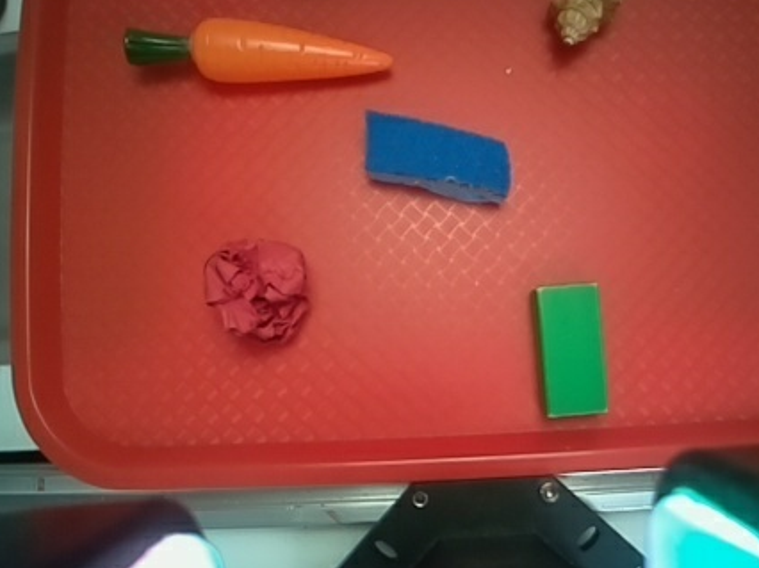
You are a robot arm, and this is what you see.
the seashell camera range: 263 mm
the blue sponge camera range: 269 mm
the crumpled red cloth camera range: 258 mm
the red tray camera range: 272 mm
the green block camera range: 260 mm
